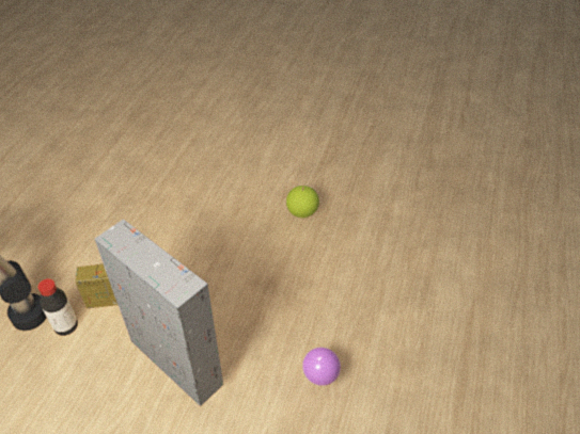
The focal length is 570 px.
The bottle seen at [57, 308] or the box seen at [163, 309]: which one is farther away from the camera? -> The bottle.
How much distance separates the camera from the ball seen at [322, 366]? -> 983 mm.
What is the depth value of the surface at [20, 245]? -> 1252 mm.
